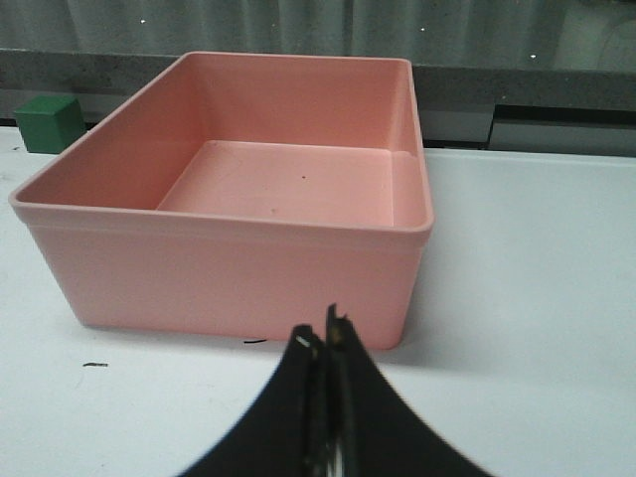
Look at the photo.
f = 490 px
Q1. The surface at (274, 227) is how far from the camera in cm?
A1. 26.3 cm

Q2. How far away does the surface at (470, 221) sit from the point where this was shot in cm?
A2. 44.7 cm

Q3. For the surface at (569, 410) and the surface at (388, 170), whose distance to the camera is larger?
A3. The surface at (388, 170)

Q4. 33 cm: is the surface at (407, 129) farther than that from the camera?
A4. Yes

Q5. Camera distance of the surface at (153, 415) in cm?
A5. 28.0 cm

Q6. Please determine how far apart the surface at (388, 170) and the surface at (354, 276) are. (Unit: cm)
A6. 26.3 cm

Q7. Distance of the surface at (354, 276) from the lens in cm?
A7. 28.0 cm

